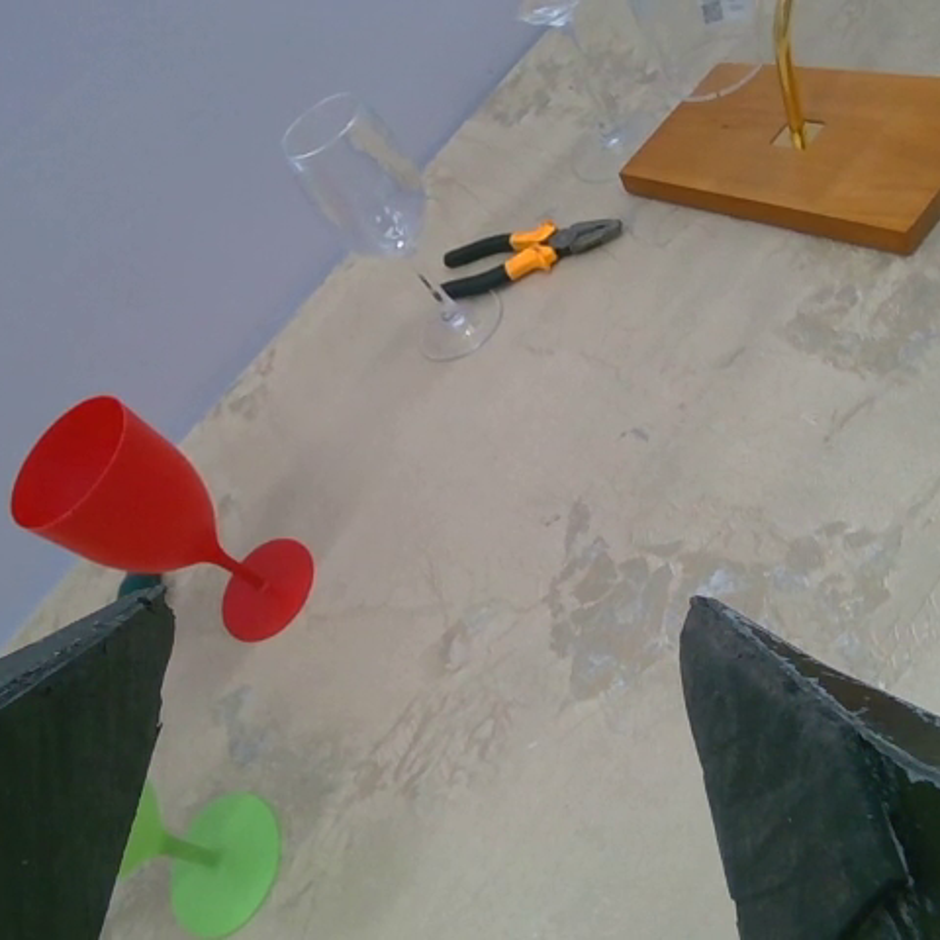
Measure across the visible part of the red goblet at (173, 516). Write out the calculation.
Actual span: about 18.4 cm
Edges: (33, 445), (310, 587)
Span in the image = sqrt((310 - 33)^2 + (587 - 445)^2) = 311 px
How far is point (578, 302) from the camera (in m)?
0.571
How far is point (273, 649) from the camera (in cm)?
53.0
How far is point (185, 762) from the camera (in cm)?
51.2
